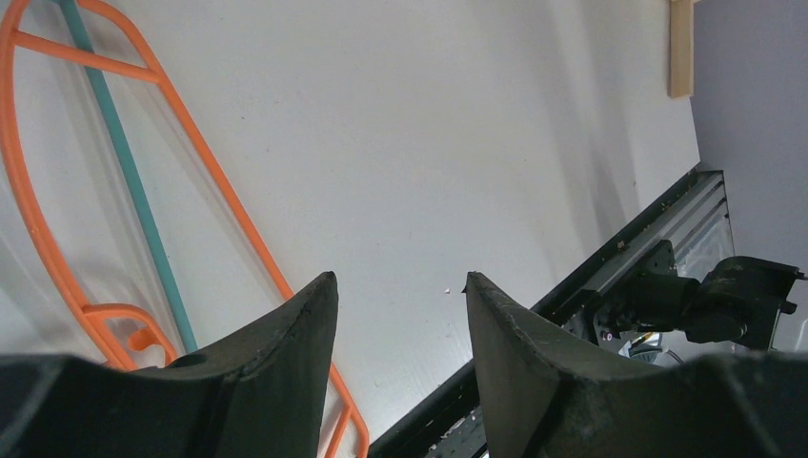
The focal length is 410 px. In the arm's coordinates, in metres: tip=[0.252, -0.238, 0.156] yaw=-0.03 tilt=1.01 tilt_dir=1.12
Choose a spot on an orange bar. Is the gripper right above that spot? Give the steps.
Orange bar: pixel (34, 43)
Where the gripper would land: (280, 258)
Offset right in the picture ≈ -0.121 m
Offset up in the picture ≈ 0.107 m
Picture right, in the arm's axes = (cos(yaw), sin(yaw)) = (cos(-0.03), sin(-0.03)) = (1.000, -0.030)
Picture up, in the arm's axes = (-sin(yaw), cos(yaw)) = (0.030, 1.000)
Move = offset right * picture right + offset up * picture up = -0.121 * (1.000, -0.030) + 0.107 * (0.030, 1.000) = (-0.118, 0.111) m
New position = tip + move = (0.252, -0.238) + (-0.118, 0.111) = (0.134, -0.127) m
Distance to move = sqrt((-0.118)^2 + 0.111^2) = 0.162 m
Lined up (within 0.02 m)? 0.162 >= 0.02, so no
